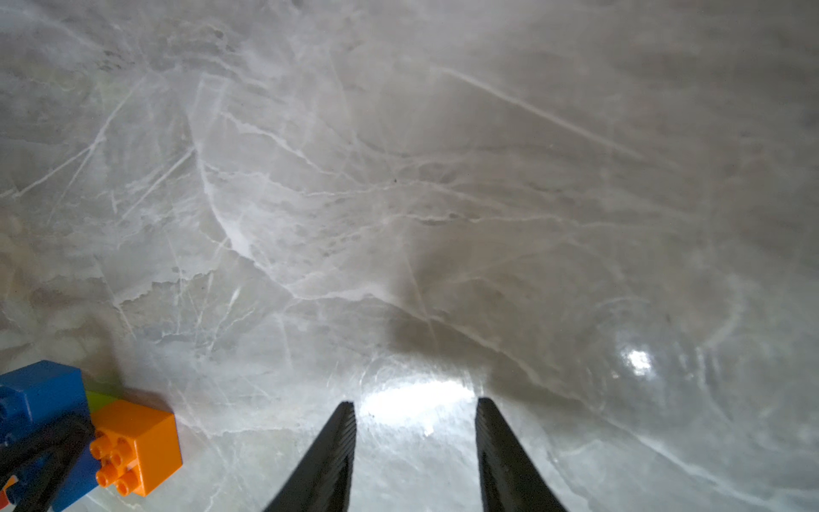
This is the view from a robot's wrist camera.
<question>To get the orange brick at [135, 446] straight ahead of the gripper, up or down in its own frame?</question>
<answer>down</answer>
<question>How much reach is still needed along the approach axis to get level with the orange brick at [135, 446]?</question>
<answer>about 1.0 in</answer>
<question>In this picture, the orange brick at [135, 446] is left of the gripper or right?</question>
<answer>left</answer>
